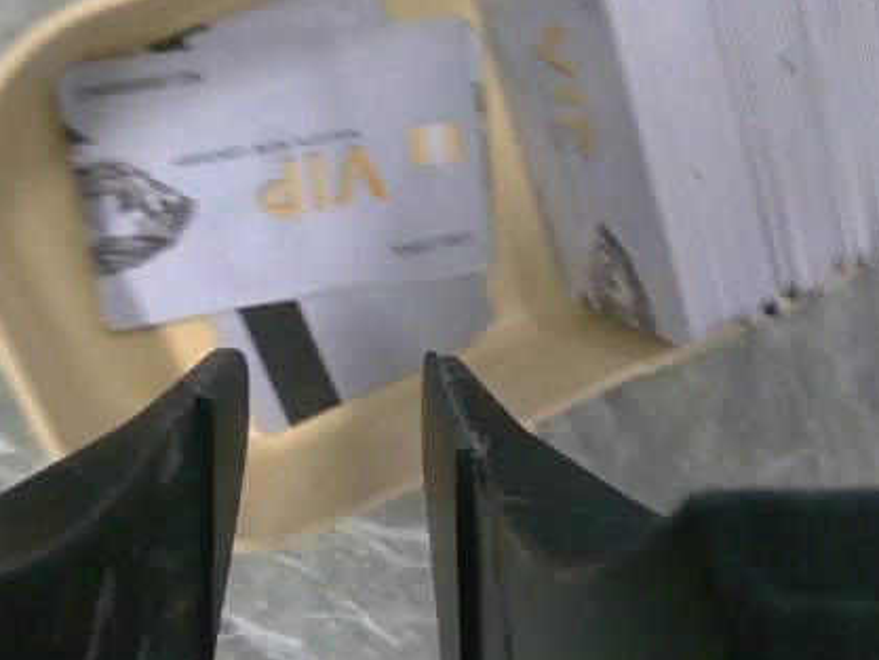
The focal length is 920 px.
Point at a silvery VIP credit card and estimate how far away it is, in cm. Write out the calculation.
Position in the image: (281, 157)
Edge pixels: (84, 200), (483, 137)
Size in pixels = √((483 - 84)² + (200 - 137)²) = 404 px
Physical size ≈ 8.8 cm
Depth = focal length · physical size / size in pixels = 920 · 8.8 / 404 = 20.0 cm
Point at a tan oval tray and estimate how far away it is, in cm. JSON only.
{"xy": [553, 353], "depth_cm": 20.4}
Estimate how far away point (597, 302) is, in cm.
20.1
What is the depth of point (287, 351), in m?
0.203
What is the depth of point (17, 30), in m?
0.183
